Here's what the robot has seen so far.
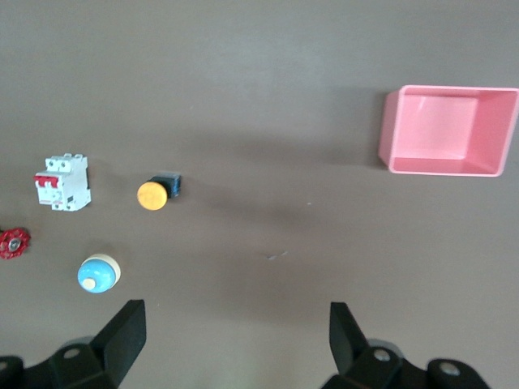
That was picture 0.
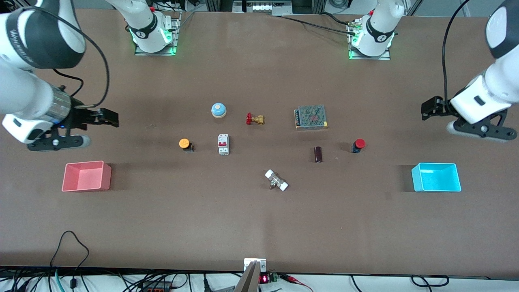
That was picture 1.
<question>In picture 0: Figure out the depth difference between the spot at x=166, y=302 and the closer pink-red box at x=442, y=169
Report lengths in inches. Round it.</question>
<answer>5 in</answer>
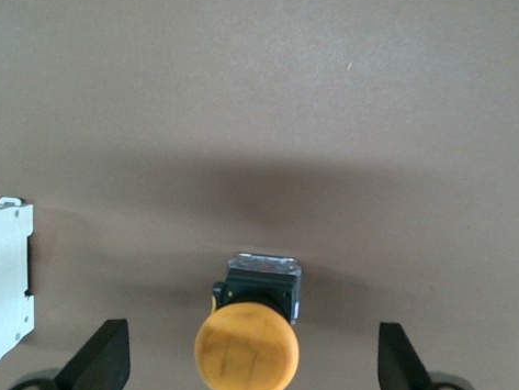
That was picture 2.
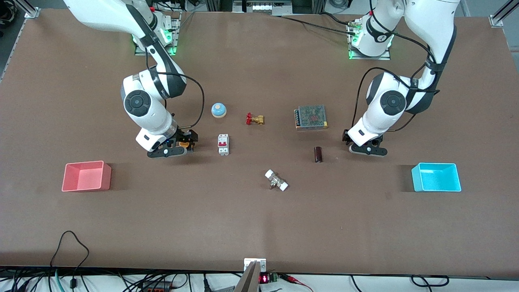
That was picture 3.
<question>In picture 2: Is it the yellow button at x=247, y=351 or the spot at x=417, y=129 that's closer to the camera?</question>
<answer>the yellow button at x=247, y=351</answer>
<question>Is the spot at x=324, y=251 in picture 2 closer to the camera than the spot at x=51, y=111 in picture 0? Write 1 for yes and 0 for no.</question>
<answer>1</answer>
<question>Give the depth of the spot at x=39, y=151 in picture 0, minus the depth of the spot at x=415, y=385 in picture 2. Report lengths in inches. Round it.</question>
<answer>15 in</answer>
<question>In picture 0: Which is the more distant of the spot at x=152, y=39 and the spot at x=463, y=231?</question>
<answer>the spot at x=463, y=231</answer>
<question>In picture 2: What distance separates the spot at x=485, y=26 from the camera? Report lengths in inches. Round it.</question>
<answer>8 in</answer>
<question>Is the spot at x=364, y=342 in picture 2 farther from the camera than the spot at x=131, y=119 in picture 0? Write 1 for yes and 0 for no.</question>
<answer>0</answer>
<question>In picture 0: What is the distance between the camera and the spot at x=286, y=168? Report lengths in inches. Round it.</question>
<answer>19 in</answer>
